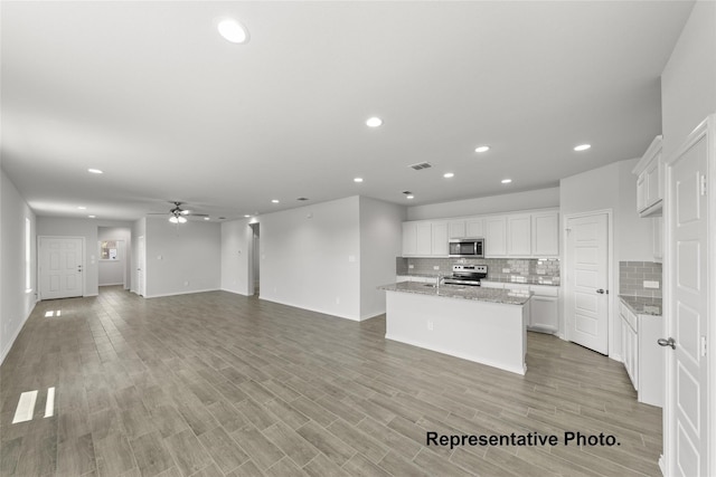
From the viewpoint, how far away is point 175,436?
7.27ft

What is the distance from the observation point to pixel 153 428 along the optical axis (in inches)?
90.9

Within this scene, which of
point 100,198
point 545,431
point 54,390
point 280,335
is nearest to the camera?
point 545,431

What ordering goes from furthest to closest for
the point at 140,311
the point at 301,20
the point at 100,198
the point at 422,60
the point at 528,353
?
the point at 140,311
the point at 100,198
the point at 528,353
the point at 422,60
the point at 301,20

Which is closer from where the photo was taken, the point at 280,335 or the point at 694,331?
the point at 694,331

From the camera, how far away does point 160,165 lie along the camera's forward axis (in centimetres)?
363

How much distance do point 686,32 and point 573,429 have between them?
2.83 m

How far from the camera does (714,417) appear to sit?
1173mm

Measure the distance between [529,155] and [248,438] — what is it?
426cm

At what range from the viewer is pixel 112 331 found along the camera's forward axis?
5109mm

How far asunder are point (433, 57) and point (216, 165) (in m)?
3.16

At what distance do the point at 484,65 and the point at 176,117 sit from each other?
248 centimetres

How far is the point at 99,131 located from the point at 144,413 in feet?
8.92

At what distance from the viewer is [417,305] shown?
4215 millimetres

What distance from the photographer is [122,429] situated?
90.7 inches

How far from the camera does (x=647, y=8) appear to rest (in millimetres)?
1309

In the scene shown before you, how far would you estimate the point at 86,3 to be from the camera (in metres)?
1.24

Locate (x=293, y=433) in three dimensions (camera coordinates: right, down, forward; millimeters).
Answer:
(-535, 1630, 2229)

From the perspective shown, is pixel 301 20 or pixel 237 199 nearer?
pixel 301 20

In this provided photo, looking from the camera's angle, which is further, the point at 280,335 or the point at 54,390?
the point at 280,335

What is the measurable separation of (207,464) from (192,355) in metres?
2.34

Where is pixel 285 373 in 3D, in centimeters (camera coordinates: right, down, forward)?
(-89, 167, 330)

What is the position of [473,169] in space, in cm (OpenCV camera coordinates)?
(171, -102, 395)
